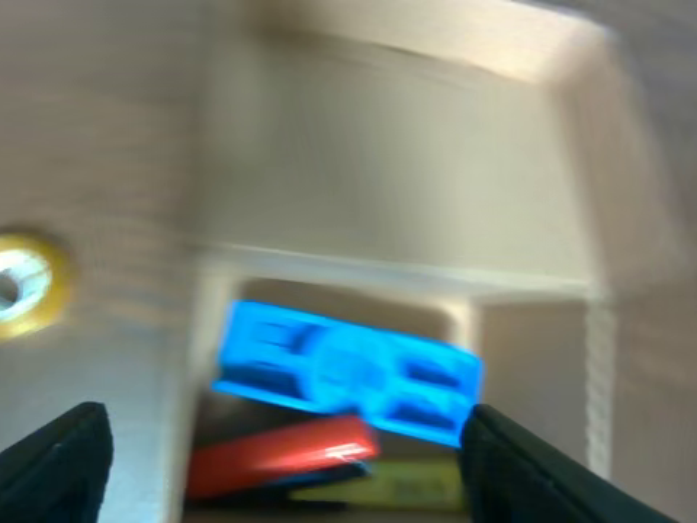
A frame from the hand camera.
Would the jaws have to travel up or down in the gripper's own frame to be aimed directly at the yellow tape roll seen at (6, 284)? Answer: Down
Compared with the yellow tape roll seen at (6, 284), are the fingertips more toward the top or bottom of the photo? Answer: Bottom
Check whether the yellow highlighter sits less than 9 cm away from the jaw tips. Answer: No
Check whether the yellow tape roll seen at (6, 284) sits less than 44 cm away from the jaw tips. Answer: Yes
